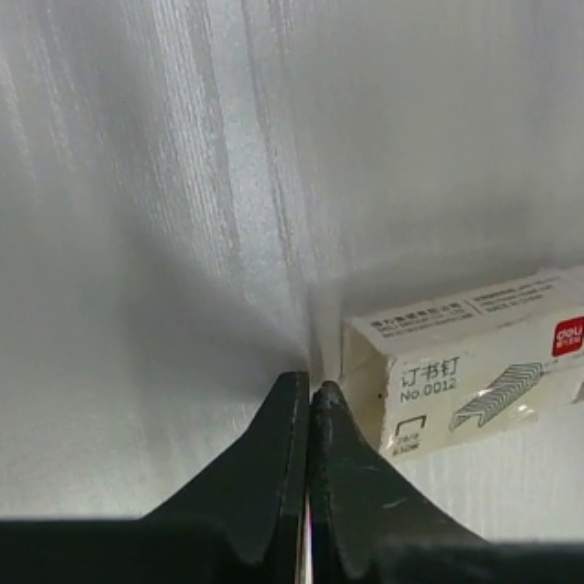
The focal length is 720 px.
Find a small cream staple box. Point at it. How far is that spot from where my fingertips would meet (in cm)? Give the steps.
Where the fingertips would meet: at (306, 399), depth ≈ 14.9 cm
Small cream staple box: at (445, 370), depth ≈ 13.9 cm
Forward = object depth − fingertip depth = 13.9 − 14.9 = -1.0 cm
Right of the fingertips ≈ 2.7 cm
Down from the fingertips ≈ -0.7 cm
Total distance = √(forward² + right² + down²) = √((-1.0)² + 2.7² + (-0.7)²) = 3.0 cm
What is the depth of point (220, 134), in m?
0.120
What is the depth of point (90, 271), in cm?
12.1
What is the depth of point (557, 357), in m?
0.153
